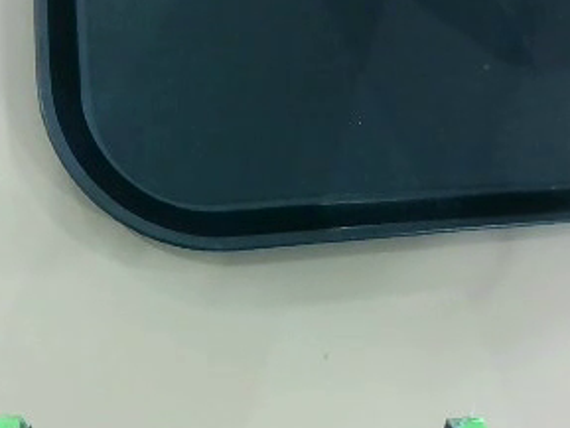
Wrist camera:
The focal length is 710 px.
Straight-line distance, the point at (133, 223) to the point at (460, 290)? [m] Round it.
roughly 0.13 m
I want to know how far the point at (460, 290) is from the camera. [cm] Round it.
roughly 28 cm
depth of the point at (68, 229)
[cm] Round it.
roughly 24 cm
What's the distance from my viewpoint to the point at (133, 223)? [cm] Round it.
roughly 23 cm
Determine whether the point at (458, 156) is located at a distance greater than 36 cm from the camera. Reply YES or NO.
NO
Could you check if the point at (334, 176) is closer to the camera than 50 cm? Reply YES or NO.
YES
